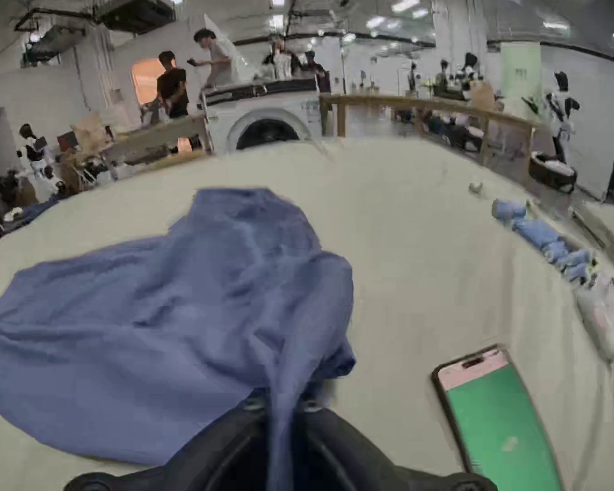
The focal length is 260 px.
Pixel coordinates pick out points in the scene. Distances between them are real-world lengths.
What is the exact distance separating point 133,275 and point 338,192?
1.207 feet

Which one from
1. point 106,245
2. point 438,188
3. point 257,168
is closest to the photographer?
point 106,245

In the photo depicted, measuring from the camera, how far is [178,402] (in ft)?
0.420

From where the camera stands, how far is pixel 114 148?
1.221m

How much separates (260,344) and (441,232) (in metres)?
0.313

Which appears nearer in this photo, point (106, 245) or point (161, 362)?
point (161, 362)

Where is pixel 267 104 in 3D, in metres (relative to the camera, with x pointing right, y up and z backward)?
(-0.181, 0.727, -1.191)

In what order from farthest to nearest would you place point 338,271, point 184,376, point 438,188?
point 438,188, point 338,271, point 184,376

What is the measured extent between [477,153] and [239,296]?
4466 mm

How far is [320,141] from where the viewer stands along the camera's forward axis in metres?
0.882

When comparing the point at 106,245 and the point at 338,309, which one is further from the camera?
the point at 106,245

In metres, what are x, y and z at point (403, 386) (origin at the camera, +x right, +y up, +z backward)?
(0.078, -0.106, -0.172)

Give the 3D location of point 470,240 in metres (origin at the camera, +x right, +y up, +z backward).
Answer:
(0.238, 0.013, -0.332)

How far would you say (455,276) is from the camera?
0.888 feet

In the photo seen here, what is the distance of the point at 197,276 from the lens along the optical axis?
22.9 cm

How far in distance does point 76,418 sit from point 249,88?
139.1cm

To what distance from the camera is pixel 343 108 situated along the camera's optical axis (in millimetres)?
1275

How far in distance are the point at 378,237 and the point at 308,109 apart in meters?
1.138

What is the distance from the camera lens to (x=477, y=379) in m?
0.159

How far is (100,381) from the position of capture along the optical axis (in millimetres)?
131

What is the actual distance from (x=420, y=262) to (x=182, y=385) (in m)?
0.277

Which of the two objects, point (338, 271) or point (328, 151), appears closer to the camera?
point (338, 271)

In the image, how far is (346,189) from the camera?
1.602 ft
